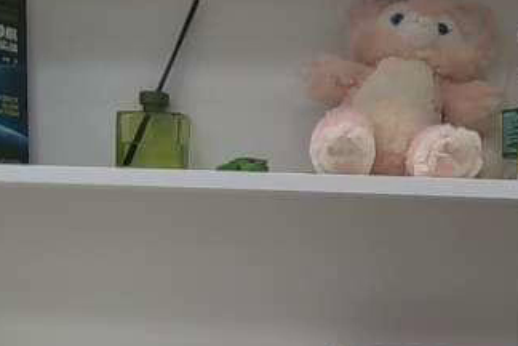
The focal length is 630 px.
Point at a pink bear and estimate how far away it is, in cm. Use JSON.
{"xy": [411, 95], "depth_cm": 74.7}
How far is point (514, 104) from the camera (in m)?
0.71
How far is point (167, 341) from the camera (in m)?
0.91
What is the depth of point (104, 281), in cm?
91.1
